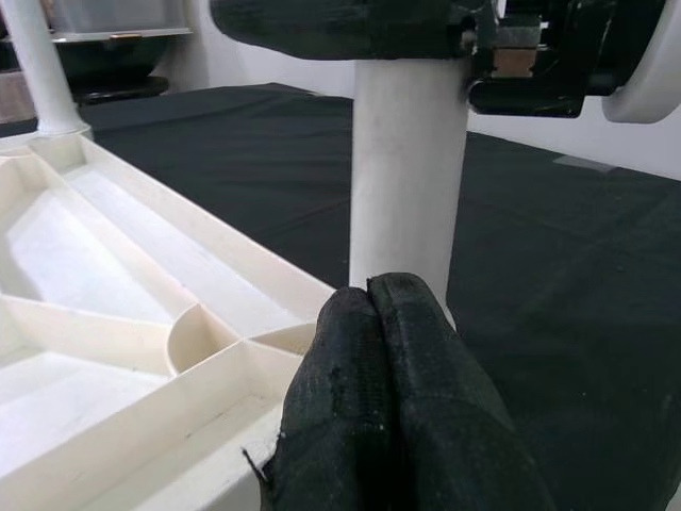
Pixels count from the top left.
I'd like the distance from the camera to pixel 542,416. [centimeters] Looks like 18.9 cm.
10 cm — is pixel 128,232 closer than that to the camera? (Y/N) N
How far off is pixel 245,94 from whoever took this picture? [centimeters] The camera is 83.9 cm from pixel 245,94.
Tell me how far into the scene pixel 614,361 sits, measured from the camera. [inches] About 8.5 in.
